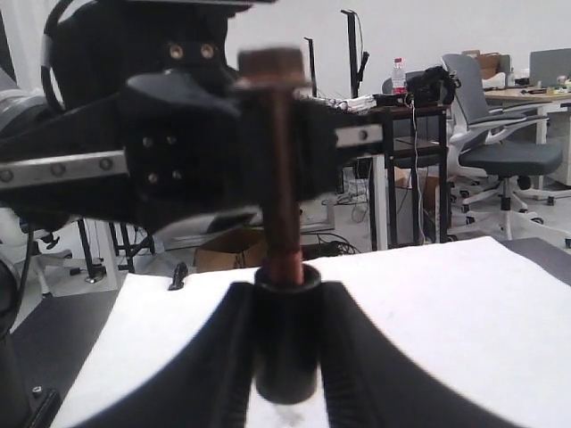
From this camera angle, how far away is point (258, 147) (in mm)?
93

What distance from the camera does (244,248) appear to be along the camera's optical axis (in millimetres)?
2251

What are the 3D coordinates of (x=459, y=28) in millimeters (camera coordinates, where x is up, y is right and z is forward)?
(1702, 1784, 4534)

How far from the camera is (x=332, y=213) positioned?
10.837 feet

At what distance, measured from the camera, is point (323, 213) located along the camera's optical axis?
345.8 centimetres

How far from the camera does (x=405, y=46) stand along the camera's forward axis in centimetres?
454.6

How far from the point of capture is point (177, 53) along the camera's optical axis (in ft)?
0.602

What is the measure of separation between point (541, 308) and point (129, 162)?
536 millimetres

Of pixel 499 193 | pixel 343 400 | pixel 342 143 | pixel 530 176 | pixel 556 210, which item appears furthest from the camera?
pixel 556 210

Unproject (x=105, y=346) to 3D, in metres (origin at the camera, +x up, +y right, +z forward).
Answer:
(-0.188, -0.222, 0.542)

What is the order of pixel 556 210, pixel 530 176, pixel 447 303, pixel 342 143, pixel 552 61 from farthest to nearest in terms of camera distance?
pixel 552 61 → pixel 556 210 → pixel 530 176 → pixel 447 303 → pixel 342 143

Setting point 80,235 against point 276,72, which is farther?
point 80,235

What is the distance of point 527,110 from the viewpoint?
287.6 cm

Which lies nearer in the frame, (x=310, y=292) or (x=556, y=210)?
(x=310, y=292)

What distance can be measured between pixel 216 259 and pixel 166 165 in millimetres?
2069

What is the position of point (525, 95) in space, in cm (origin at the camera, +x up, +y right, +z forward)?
(74.6, 181.4, 333.9)

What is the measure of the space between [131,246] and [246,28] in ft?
8.536

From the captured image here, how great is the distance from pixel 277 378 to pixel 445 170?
233.6 cm

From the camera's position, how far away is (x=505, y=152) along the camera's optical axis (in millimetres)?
2598

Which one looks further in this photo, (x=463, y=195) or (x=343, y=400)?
(x=463, y=195)

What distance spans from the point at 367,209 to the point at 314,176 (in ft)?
11.248

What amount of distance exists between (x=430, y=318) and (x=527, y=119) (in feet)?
8.833

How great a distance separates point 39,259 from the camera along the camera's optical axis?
9.100 ft
